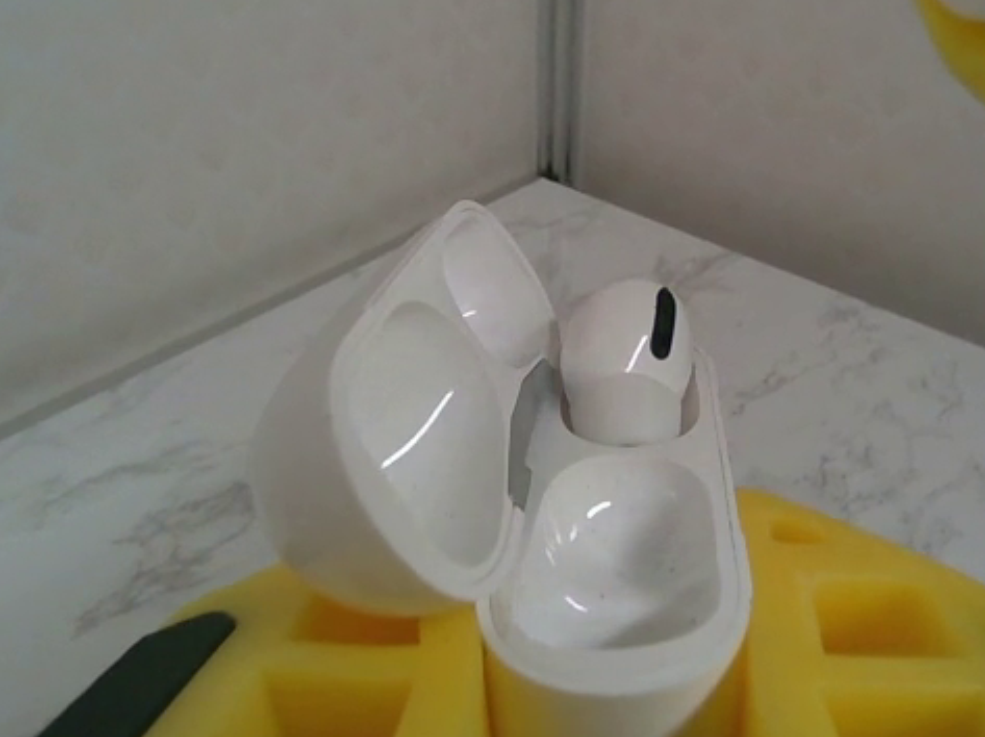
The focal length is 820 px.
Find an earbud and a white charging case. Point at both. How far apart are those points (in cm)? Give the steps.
Earbud: pixel (627, 336), depth ≈ 8.8 cm
White charging case: pixel (423, 477), depth ≈ 6.4 cm
Offset across the image ≈ 1.9 cm
Depth offset = 8.8 - 6.4 = 2.4 cm
Total distance = sqrt(offset across the image^2 + depth offset^2) = sqrt(1.9^2 + 2.4^2) = 3.1 cm
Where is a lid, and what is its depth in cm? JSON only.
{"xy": [355, 421], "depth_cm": 5.9}
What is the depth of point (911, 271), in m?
0.730
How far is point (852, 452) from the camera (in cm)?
53.6
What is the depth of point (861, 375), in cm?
60.5
